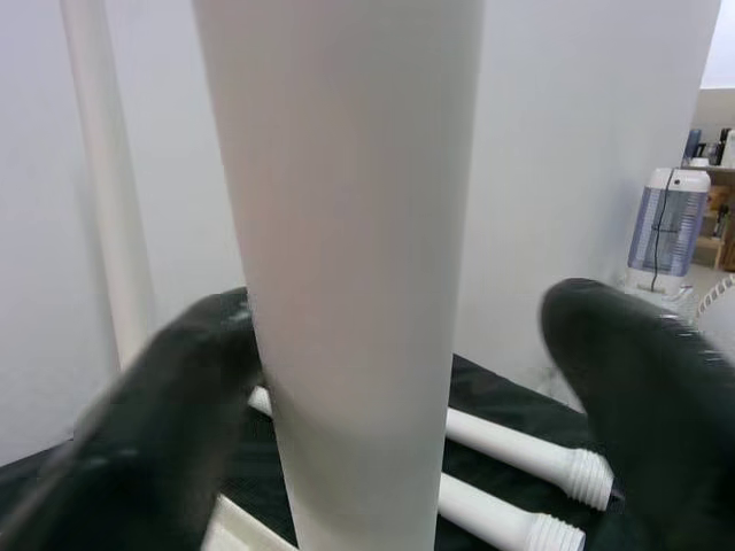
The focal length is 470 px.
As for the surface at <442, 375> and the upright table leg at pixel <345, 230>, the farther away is the surface at <442, 375>.
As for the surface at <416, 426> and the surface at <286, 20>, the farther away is the surface at <416, 426>.
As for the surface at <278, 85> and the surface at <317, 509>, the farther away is the surface at <317, 509>.
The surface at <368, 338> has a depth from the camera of 0.069 metres.
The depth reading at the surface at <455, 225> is 0.068 metres.
